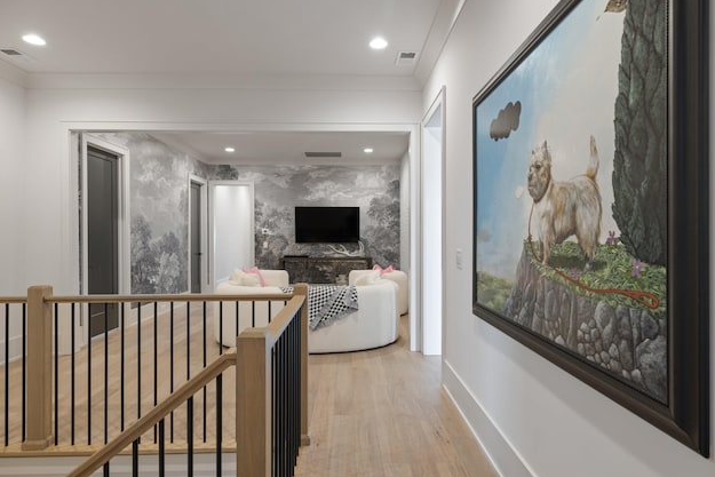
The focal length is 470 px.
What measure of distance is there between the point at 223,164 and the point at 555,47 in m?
7.59

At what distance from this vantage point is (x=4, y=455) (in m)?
2.64

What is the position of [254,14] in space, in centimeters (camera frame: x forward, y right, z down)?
(324, -71, -156)

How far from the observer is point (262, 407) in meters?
1.35

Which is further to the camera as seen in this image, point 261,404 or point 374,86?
point 374,86

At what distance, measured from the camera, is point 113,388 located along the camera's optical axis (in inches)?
141

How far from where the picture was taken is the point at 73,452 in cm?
263

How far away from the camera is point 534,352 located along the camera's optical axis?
6.07ft

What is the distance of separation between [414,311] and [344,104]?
2.21 m

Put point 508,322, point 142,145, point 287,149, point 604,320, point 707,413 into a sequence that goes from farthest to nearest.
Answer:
point 287,149
point 142,145
point 508,322
point 604,320
point 707,413

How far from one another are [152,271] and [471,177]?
16.4ft

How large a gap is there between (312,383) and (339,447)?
1100 mm

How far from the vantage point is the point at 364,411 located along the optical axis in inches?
123

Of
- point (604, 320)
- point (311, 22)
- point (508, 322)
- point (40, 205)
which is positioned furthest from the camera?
point (40, 205)

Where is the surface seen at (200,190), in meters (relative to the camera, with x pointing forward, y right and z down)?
(8.31, -2.80, -0.86)

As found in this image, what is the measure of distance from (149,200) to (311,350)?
326 centimetres

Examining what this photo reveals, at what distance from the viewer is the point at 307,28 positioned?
3.45m

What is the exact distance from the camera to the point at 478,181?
251 centimetres

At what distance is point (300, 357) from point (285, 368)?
59cm

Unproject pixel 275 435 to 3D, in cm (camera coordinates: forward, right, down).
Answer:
(172, -30, 73)

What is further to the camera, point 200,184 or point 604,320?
point 200,184

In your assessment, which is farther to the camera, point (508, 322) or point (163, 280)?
point (163, 280)

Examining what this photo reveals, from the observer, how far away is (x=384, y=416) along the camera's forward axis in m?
3.04
